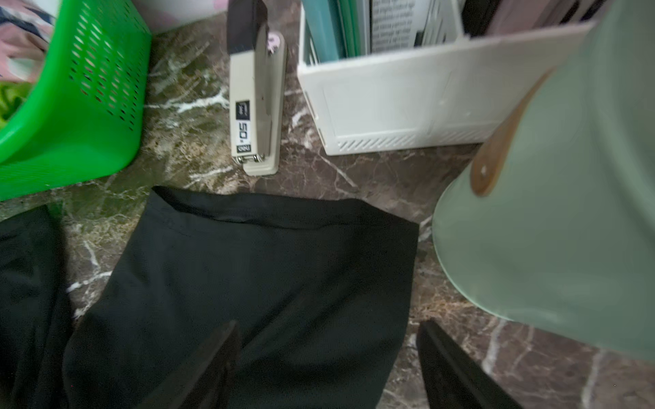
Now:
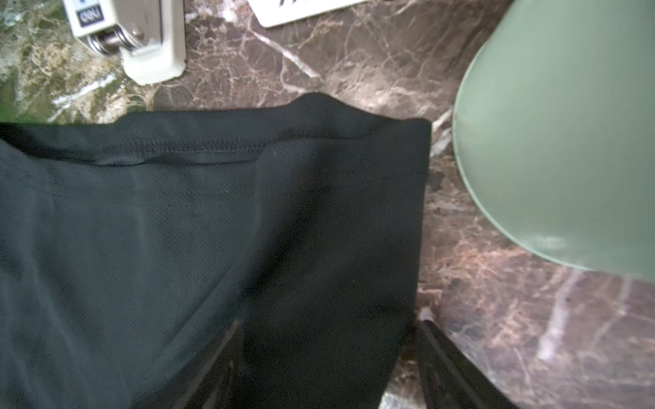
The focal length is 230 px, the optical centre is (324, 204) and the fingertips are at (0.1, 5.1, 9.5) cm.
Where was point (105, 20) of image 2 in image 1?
[251, 151]
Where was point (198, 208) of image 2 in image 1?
[276, 253]
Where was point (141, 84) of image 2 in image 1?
[249, 175]
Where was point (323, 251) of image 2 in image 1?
[352, 291]
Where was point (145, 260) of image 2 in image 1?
[237, 283]
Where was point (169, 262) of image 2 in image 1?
[252, 286]
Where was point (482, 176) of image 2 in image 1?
[449, 257]
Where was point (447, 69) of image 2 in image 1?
[430, 193]
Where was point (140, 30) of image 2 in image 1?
[263, 154]
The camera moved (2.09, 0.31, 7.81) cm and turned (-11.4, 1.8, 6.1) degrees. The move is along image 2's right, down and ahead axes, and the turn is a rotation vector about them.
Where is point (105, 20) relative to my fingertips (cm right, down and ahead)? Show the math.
Match in image 1: (251, 151)
Lens distortion: small
Without the rotation = (251, 151) rotated by (11.4, -1.8, -6.1) degrees = (230, 108)
Disparity in x = 230 - 105 = 125 px
Pixels from centre = 230 - 324 = -94 px
Depth = (focal length × move right - pixels from centre × move ahead) / disparity = (230 × 2.09 - (-94) × 7.81) / 125 = (480.7 - (-734.14)) / 125 = 1214.84 / 125 = 9.7 cm
Right of the camera ≈ -9.3 cm
Down from the camera ≈ -7.3 cm
From the fingertips = (right, down, depth) - fingertips = (-9.3, -7.3, 9.7) - (0.1, 5.1, 9.5) = (-9.4, -12.4, 0.2) cm
If I closed now, would that point be between the fingertips? no
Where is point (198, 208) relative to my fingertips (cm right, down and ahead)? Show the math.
Match in image 1: (276, 253)
Lens distortion: small
Without the rotation = (276, 253) rotated by (11.4, -1.8, -6.1) degrees = (273, 212)
Disparity in x = 273 - 198 = 75 px
Pixels from centre = 273 - 324 = -51 px
Depth = (focal length × move right - pixels from centre × move ahead) / disparity = (230 × 2.09 - (-51) × 7.81) / 75 = (480.7 - (-398.31)) / 75 = 879.01 / 75 = 11.7 cm
Right of the camera = (x - centre x) × depth / focal length = (198 - 324) × 11.7 / 230 = -6.4 cm
Down from the camera = (y - centre y) × depth / focal length = (208 - 204) × 11.7 / 230 = 0.2 cm
From the fingertips = (right, down, depth) - fingertips = (-6.4, 0.2, 11.7) - (0.1, 5.1, 9.5) = (-6.5, -4.9, 2.2) cm
If I closed now, would that point be between the fingertips? no
